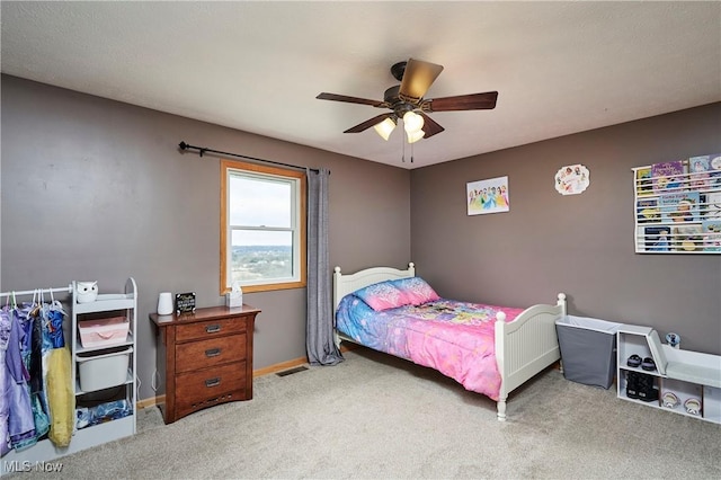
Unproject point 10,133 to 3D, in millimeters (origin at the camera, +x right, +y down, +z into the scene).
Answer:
(-2361, -719, 2314)

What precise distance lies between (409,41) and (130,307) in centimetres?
253

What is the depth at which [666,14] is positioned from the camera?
1717 millimetres

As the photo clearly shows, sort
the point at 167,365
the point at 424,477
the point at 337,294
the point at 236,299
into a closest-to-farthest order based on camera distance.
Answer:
1. the point at 424,477
2. the point at 167,365
3. the point at 236,299
4. the point at 337,294

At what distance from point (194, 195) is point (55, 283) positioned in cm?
118

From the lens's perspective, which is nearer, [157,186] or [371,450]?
[371,450]

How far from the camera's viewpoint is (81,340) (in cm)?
228

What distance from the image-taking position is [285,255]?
385cm

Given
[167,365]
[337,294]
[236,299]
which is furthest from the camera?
[337,294]

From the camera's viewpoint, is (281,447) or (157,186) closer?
(281,447)

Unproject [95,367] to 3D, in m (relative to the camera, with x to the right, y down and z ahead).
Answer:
(-1.79, 0.86, 2.31)

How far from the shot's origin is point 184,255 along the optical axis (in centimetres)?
304

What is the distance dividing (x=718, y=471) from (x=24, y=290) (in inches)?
176

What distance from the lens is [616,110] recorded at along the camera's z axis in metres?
2.93

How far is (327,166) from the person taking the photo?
4109 millimetres

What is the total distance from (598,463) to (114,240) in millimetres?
3664

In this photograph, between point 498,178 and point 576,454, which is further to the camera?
point 498,178

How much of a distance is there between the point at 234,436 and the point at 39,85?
111 inches

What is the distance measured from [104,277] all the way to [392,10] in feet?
8.97

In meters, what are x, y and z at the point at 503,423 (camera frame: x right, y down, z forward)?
(1.04, 1.34, 2.51)

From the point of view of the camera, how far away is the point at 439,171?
474 cm

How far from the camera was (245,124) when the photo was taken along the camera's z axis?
10.6ft

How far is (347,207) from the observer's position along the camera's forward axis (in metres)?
4.31
